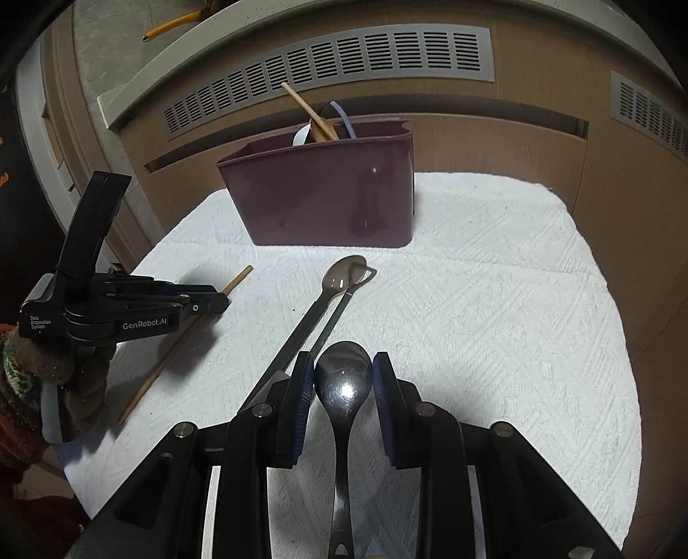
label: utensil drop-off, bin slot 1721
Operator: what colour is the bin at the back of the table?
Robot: it's a dark purple or maroon colour.
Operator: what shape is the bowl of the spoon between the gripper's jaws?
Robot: it's a rounded oval.
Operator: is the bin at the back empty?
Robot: no, there are some utensils sticking out of it.
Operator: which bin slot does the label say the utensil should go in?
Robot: slot 1721
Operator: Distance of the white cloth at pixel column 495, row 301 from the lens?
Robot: 17.8 cm
